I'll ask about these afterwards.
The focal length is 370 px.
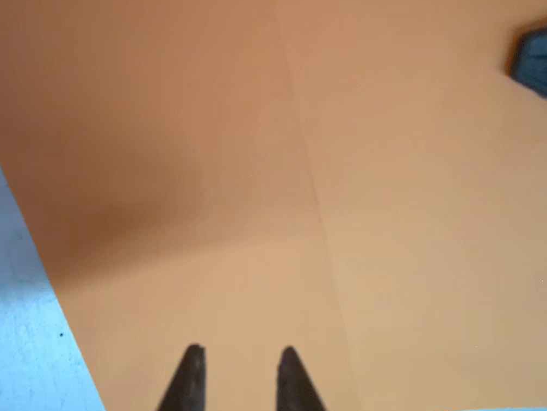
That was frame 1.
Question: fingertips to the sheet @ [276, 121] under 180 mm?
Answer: Yes

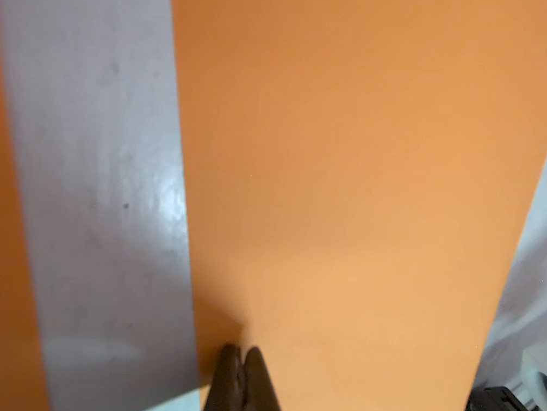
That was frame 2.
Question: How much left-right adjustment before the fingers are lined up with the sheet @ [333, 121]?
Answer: 21 mm to the right or so.

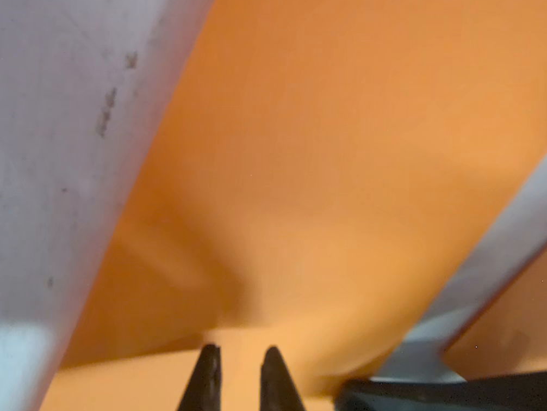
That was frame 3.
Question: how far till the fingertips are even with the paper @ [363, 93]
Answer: Close to 19 mm.

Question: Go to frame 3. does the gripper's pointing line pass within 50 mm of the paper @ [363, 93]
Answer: No

